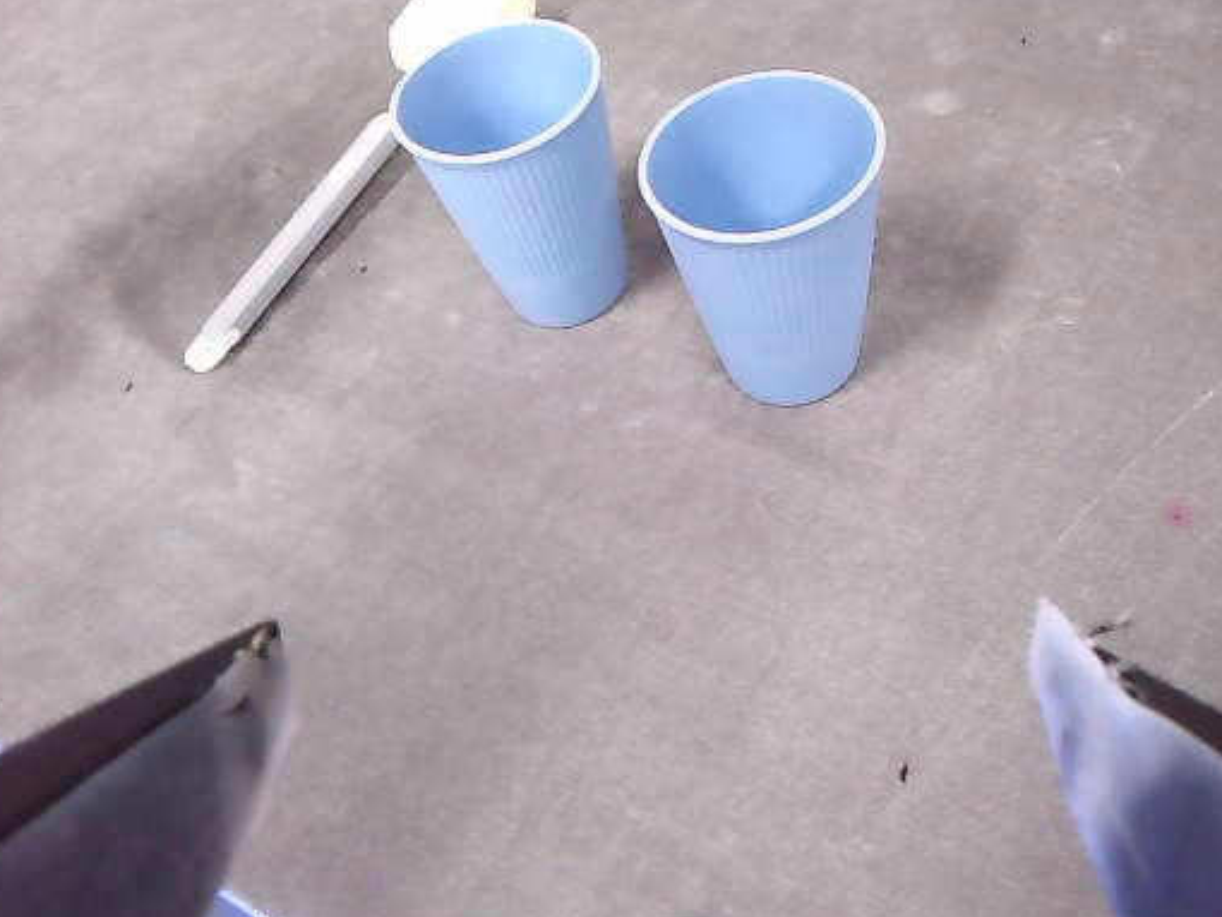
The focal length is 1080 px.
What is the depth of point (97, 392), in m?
0.509
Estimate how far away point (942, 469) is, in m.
0.402
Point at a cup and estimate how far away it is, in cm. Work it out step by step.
Location: (759, 174)
Edges: (736, 383), (771, 73)
Span in the image = √((771 − 736)² + (383 − 73)²) = 312 px
True span ≈ 11.6 cm
Distance = focal length × true span / span in the image = 1080 × 11.6 / 312 = 40.2 cm
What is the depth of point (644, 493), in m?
0.422
